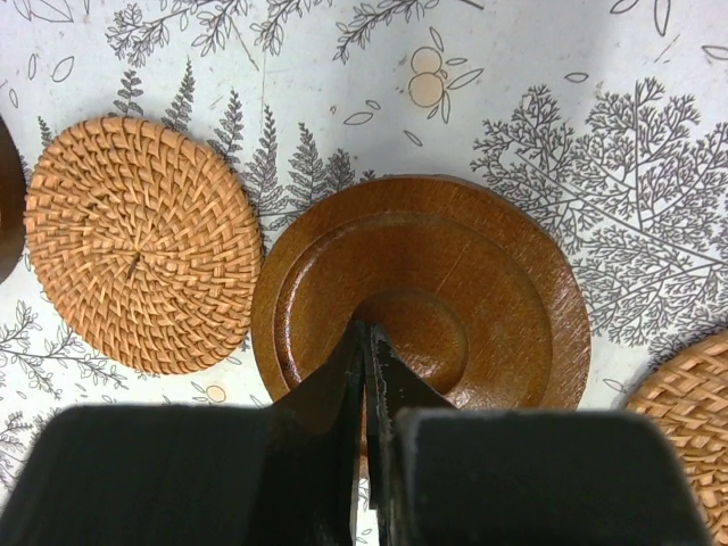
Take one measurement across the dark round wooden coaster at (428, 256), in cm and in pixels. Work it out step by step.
Actual size ≈ 10.0 cm
Opposite edges: (259, 283), (581, 298)
Size in the image = √((581 - 259)² + (298 - 283)²) = 322 px
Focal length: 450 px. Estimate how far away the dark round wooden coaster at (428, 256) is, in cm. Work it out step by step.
Distance from the camera = focal length · actual size / size in the image = 450 · 10.0 / 322 = 14.0 cm
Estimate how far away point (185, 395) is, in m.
0.185
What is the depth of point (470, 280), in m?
0.133
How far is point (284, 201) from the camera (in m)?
0.150
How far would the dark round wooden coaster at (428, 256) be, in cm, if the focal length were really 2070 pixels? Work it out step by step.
Distance from the camera = focal length · actual size / size in the image = 2070 · 10.0 / 322 = 64.3 cm
